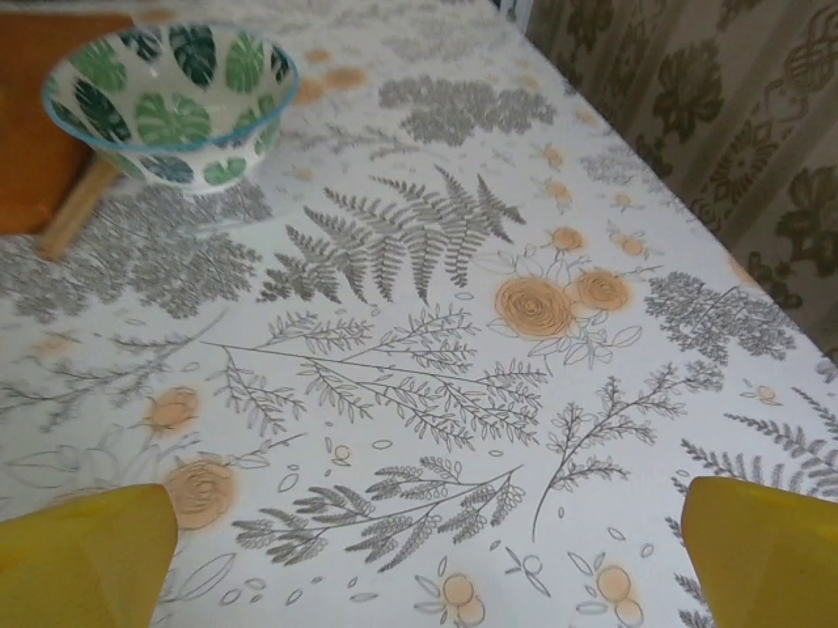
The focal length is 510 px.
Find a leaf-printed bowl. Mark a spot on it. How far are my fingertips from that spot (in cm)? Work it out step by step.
Where the fingertips would meet: at (429, 508), depth: about 9.3 cm
Leaf-printed bowl: at (181, 104), depth: about 31.0 cm
Forward = object depth - fingertip depth = 31.0 - 9.3 = 21.7 cm
Right of the fingertips: about -14.9 cm
Down from the fingertips: about -16.4 cm
Distance = sqrt(forward^2 + right^2 + down^2) = sqrt(21.7^2 + (-14.9)^2 + (-16.4)^2) = 31.0 cm
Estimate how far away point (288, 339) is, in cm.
23.8
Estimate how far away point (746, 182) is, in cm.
34.0
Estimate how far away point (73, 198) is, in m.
0.262
